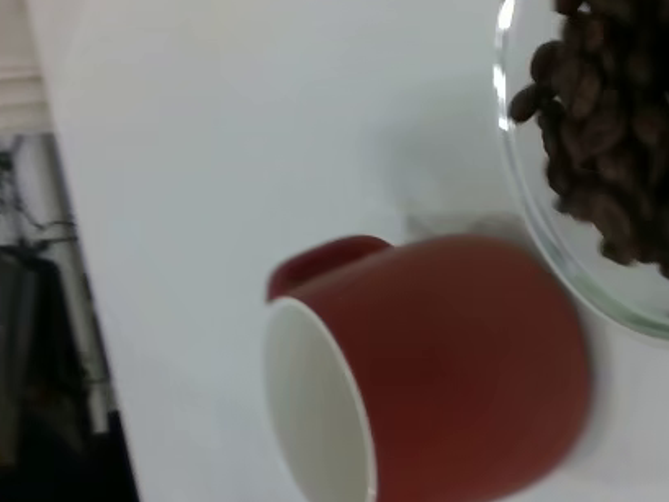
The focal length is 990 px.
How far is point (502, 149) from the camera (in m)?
0.348
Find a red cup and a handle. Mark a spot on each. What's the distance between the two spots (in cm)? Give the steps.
Red cup: at (429, 372), depth ≈ 29.2 cm
Handle: at (324, 259), depth ≈ 37.6 cm
Offset in the image plane ≈ 5.3 cm
Depth offset = 37.6 - 29.2 = 8.4 cm
Total distance = sqrt(offset in the image plane^2 + depth offset^2) = sqrt(5.3^2 + 8.4^2) = 9.9 cm
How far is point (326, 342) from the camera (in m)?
0.336
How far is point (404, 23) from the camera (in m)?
0.381
